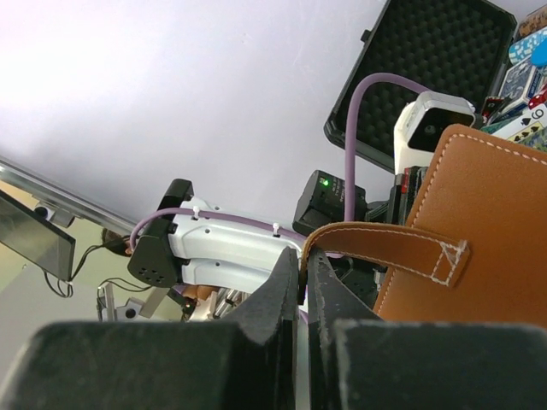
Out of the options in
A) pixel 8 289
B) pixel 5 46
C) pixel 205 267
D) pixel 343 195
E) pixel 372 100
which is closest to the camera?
pixel 343 195

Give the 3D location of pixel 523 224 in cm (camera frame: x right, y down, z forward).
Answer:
(9.2, 0.7, 12.7)

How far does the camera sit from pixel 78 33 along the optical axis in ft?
2.095

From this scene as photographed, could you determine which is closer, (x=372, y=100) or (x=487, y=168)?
(x=487, y=168)

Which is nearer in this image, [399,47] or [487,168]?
[487,168]

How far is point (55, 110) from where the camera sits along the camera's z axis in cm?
69.5

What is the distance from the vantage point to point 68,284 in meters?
0.888

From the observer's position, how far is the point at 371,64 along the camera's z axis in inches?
21.13

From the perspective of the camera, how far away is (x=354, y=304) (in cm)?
8.5

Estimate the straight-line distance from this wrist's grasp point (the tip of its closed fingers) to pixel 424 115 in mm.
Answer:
189

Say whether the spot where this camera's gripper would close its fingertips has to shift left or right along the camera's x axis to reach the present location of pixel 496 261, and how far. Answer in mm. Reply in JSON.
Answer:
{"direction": "right", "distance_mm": 74}

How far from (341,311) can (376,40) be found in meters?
0.553

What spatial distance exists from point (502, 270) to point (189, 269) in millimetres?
380

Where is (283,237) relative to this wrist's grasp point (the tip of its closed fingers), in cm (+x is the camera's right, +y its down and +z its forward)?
(-0.1, 1.6, 27.3)

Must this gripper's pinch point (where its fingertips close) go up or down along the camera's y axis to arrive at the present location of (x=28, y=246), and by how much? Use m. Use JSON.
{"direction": "down", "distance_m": 0.067}

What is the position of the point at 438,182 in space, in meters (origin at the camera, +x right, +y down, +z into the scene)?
(0.065, -0.009, 0.141)

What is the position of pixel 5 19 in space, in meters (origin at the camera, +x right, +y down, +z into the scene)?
(-0.428, -0.298, 0.633)

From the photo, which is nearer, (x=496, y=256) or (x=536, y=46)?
(x=496, y=256)

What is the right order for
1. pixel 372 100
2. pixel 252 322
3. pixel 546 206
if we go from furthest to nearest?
1. pixel 372 100
2. pixel 546 206
3. pixel 252 322

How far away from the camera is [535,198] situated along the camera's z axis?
0.408 ft

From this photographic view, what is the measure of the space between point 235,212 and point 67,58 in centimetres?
44.4

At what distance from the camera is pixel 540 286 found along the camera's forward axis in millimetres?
130

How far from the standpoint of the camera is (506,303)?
0.452ft

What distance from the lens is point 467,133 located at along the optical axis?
0.436 ft

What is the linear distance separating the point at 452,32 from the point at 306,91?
0.259 metres

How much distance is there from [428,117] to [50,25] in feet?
2.097

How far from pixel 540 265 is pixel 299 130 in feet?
1.968
